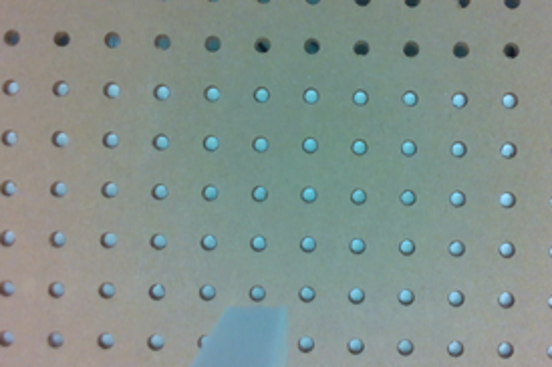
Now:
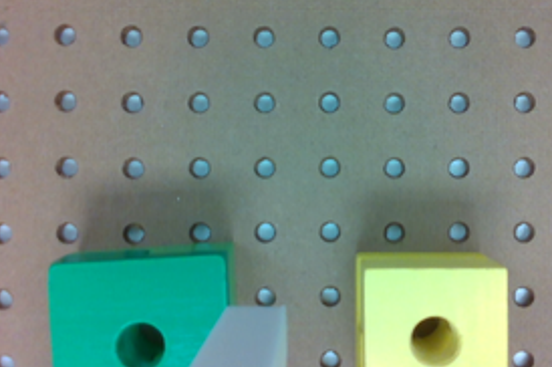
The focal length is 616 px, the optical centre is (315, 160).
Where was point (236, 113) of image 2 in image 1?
out of view
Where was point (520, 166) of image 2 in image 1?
out of view
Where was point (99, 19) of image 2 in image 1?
out of view
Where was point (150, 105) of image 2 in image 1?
out of view
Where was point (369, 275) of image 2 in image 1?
out of view
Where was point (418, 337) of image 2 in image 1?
out of view
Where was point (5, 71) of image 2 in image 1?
out of view
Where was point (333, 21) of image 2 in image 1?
out of view
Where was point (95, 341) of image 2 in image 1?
out of view
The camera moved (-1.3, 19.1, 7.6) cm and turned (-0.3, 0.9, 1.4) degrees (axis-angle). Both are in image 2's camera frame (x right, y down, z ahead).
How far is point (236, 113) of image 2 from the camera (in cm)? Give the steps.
Same point in image 1: out of view, so can't triangulate
Depth by eye ≈ 24.0 cm
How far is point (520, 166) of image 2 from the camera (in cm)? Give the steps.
Same point in image 1: out of view, so can't triangulate
Depth by eye ≈ 24.5 cm
